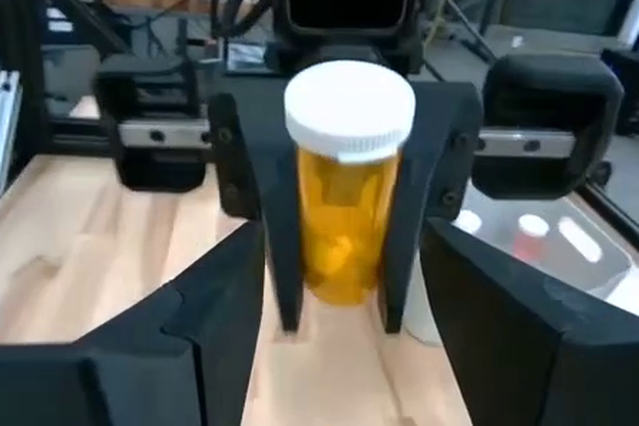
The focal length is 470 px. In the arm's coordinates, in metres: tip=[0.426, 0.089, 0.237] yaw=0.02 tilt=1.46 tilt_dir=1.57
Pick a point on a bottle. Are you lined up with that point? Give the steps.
Bottle: pixel (343, 217)
Spot straight below the gripper: (352, 244)
Error right in the picture ≈ -0.003 m
Error up in the picture ≈ -0.003 m
Picture right, in the arm's axes = (cos(yaw), sin(yaw)) = (cos(0.02), sin(0.02)) = (1.000, 0.020)
Picture up, in the arm's axes = (-sin(yaw), cos(yaw)) = (-0.020, 1.000)
Move = error right * picture right + error up * picture up = -0.003 * (1.000, 0.020) + (-0.003) * (-0.020, 1.000) = (-0.003, -0.003) m
Goal = tip + move = (0.426, 0.089) + (-0.003, -0.003) = (0.423, 0.086) m
Length of the move = sqrt((-0.003)^2 + (-0.003)^2) = 0.004 m
Lined up (within 0.02 m)? 0.004 < 0.02, so yes
